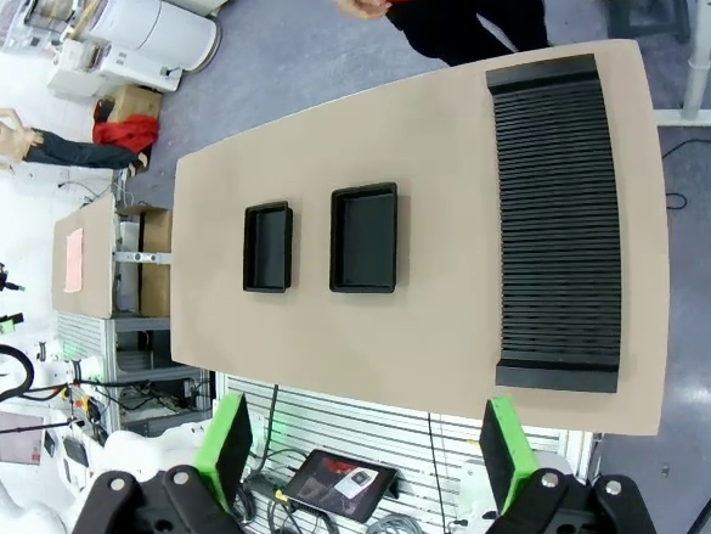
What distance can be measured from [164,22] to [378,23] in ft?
5.154

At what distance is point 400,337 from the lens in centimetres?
74.4

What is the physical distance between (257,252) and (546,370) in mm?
669

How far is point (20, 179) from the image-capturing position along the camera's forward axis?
8.739 feet

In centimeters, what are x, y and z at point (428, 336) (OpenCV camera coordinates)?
(12.2, 11.6, 71.3)

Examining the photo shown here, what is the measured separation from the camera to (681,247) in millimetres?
1134

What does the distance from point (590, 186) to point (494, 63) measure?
274 millimetres

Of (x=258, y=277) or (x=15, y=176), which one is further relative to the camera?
(x=15, y=176)

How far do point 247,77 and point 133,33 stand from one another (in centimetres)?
91.5

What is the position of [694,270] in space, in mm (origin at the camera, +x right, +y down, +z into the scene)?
(1098, -1, 1104)

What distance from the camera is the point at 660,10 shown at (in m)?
1.106

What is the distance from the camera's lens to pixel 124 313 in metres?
2.412

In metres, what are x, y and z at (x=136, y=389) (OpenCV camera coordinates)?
(-1.312, 0.722, 2.300)

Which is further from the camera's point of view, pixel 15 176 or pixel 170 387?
pixel 15 176

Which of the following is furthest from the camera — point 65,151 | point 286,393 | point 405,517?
point 65,151

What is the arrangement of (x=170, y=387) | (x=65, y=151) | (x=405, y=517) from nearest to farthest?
(x=405, y=517), (x=170, y=387), (x=65, y=151)

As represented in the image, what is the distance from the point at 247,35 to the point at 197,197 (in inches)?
74.17

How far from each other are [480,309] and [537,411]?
0.184m

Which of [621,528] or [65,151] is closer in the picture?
[621,528]

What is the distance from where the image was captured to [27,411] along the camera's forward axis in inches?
91.21

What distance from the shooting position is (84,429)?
191.5 cm

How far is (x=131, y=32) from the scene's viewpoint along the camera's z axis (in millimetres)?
2320

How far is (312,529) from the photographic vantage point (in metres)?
1.011
